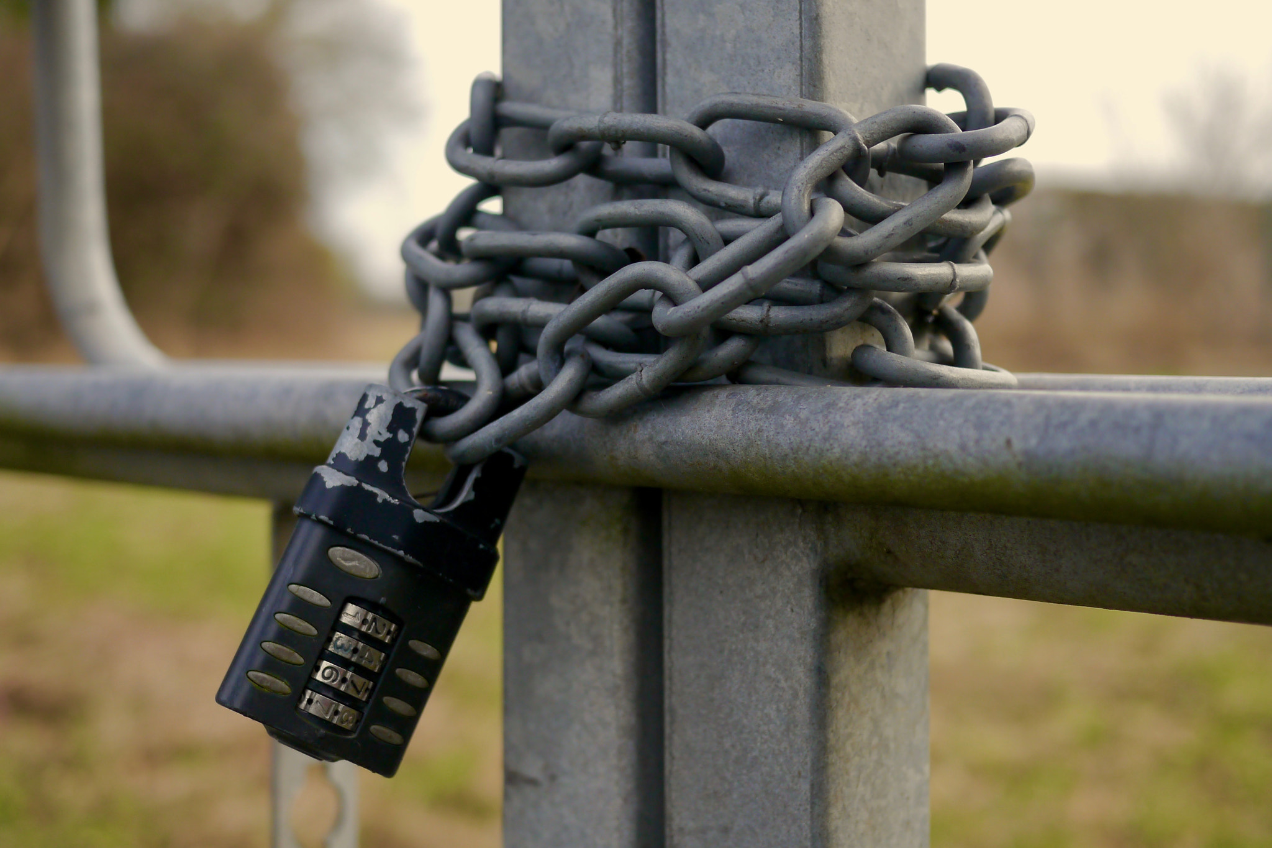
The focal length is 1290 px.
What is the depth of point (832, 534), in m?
0.35
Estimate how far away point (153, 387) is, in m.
0.49
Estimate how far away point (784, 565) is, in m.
0.36
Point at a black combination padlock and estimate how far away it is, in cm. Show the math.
Location: (369, 591)
Edges: (300, 748), (427, 408)
Size in pixels = sqrt((427 - 300)**2 + (748 - 408)**2) = 363 px
Physical size ~ 10.1 cm
Distance from the camera = focal length * physical size / size in pixels = 1290 * 10.1 / 363 = 35.9 cm
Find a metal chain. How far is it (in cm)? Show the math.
Location: (715, 263)
Edges: (415, 304), (1030, 187)
Size in pixels = sqrt((1030 - 415)**2 + (304 - 187)**2) = 626 px
Physical size ~ 17.0 cm
Distance from the camera = focal length * physical size / size in pixels = 1290 * 17.0 / 626 = 35.0 cm
